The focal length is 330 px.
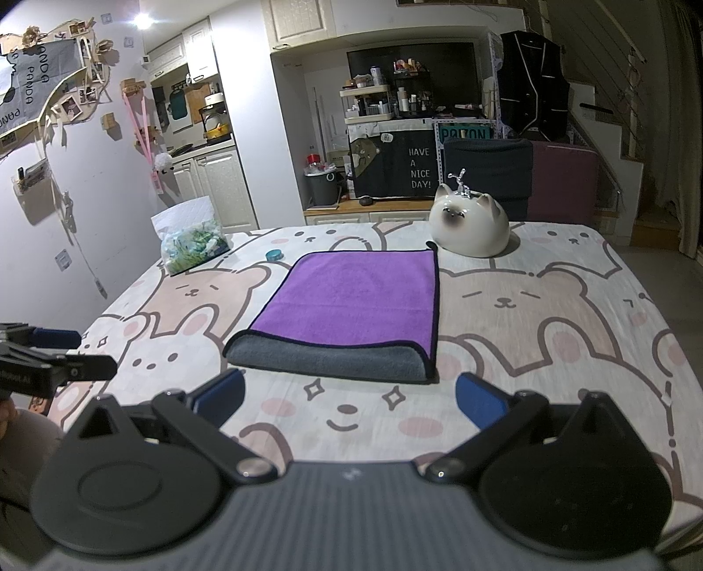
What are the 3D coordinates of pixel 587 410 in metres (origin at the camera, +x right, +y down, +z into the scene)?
(0.064, 0.030, 0.068)

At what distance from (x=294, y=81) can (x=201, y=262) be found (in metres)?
2.001

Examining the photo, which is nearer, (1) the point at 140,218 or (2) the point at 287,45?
(1) the point at 140,218

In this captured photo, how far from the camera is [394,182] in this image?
86.70 inches

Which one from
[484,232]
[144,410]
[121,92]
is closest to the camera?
[144,410]

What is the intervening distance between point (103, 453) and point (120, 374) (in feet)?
1.817

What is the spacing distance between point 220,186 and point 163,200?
1.401 meters

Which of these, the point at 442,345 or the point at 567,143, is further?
the point at 567,143

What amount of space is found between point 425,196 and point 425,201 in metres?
0.036

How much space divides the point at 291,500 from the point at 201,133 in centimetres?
328.7

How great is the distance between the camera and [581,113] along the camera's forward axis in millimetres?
1438

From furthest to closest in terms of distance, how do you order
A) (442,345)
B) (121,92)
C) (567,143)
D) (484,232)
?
(567,143), (121,92), (484,232), (442,345)

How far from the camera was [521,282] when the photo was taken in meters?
0.508

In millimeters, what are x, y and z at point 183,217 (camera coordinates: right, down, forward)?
(-431, -208, 741)

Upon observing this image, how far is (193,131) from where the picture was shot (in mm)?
2586

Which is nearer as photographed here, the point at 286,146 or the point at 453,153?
the point at 453,153

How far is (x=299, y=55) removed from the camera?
190.6 cm

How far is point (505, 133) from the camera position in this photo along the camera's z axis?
1.682 meters

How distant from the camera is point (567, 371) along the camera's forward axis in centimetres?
34.4

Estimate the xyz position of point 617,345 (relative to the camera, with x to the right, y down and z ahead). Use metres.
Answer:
(0.382, 0.067, 0.350)

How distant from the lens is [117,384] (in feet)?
1.448

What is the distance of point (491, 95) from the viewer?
1661 millimetres

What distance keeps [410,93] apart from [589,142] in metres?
1.262
